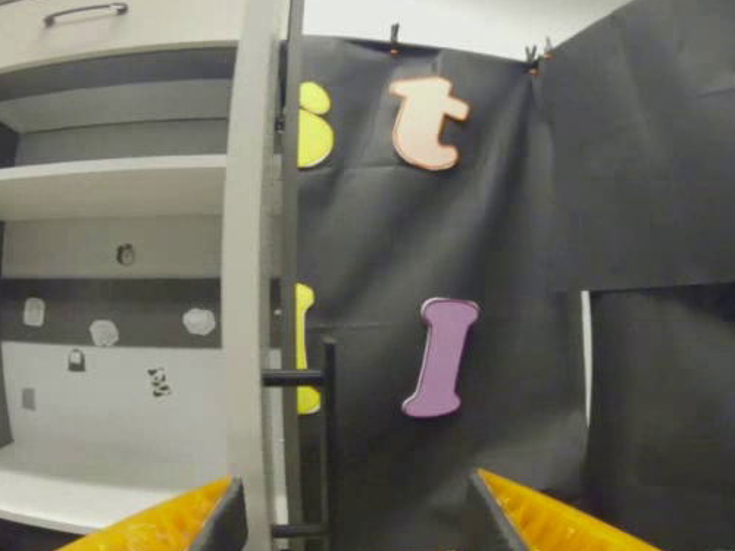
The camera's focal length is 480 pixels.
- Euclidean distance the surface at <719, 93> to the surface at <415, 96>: 28.1 in
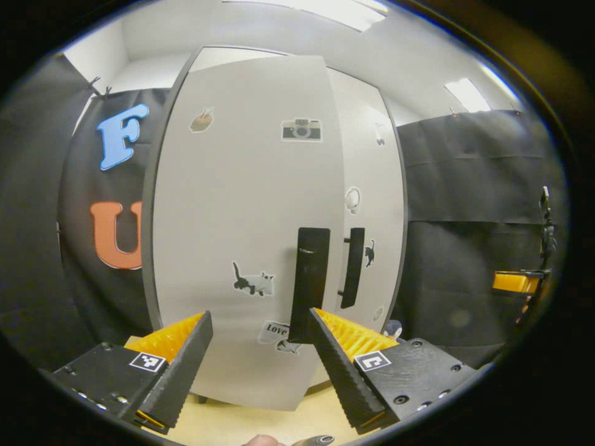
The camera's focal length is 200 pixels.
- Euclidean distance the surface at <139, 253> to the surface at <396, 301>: 52.8 in
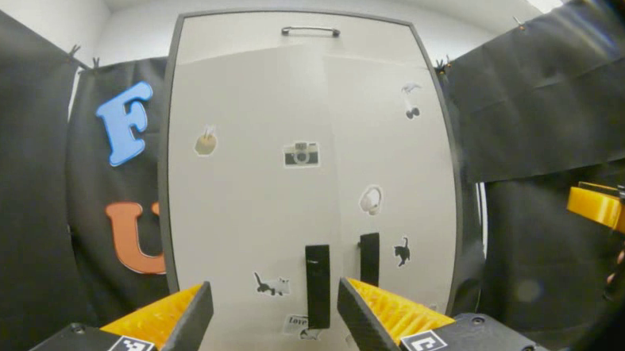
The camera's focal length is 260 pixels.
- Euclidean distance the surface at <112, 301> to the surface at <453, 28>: 135.9 in
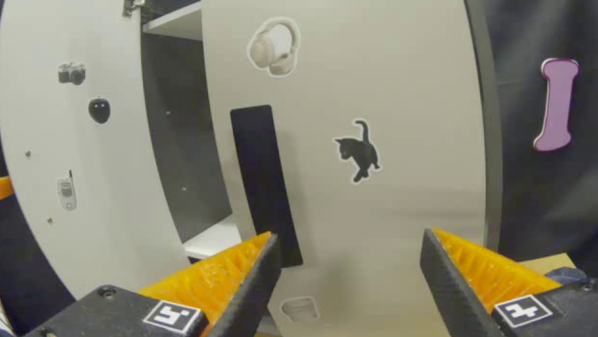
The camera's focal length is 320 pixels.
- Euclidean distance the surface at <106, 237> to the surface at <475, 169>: 21.3 in
